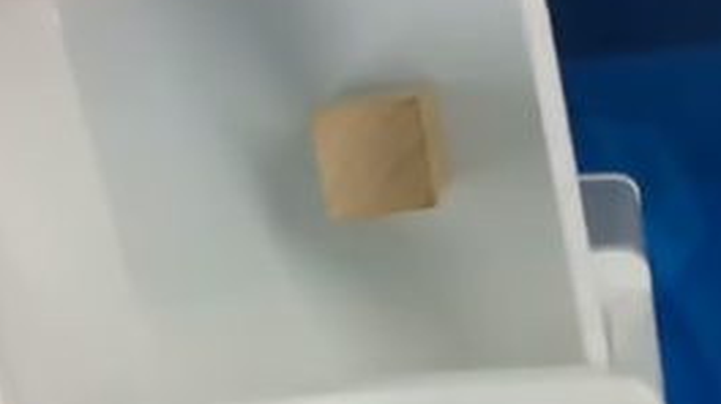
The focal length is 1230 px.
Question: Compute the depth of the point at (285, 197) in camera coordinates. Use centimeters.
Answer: 36.9 cm

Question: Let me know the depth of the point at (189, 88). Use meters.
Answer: 0.366 m

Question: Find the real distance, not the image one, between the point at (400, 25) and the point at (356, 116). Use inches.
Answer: 1.3 in

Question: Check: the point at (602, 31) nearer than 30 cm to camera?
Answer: No

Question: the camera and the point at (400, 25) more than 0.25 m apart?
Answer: Yes

